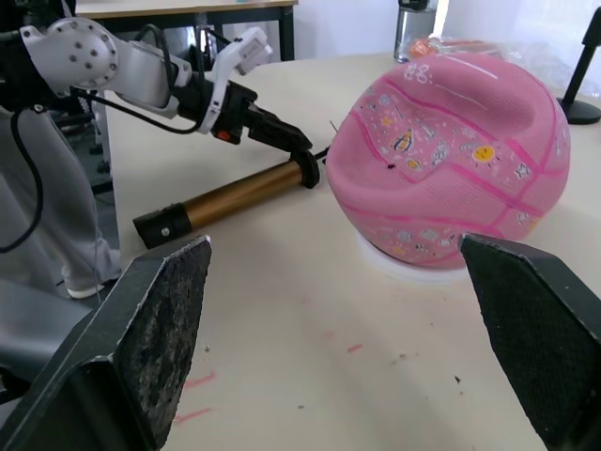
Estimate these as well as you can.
From the lens, the surface at <423, 294> is about 11.2 inches away.
From the lens, the surface at <293, 256> is about 12.6 inches away.
The distance of the surface at <293, 256> from the surface at <63, 270> is about 39.3 inches.
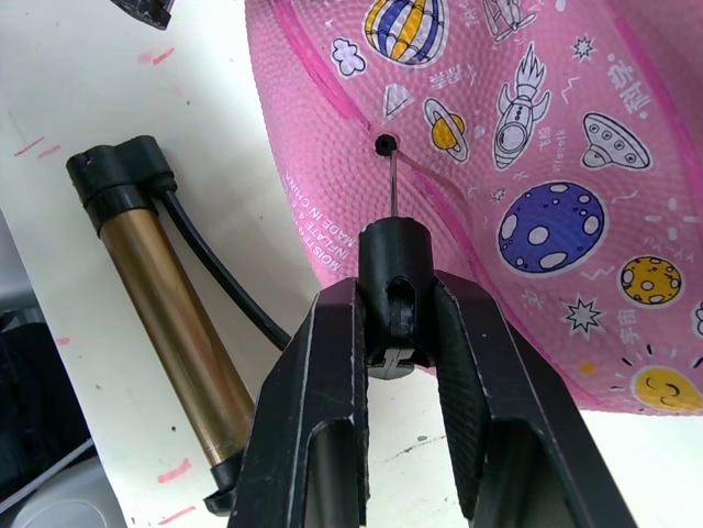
From the lens, the surface at <264, 256> is about 8.6 inches away.
From the lens, the surface at <682, 31> is about 3.5 inches away.
The distance of the surface at <683, 30> from the surface at <360, 119> is about 2.9 inches.
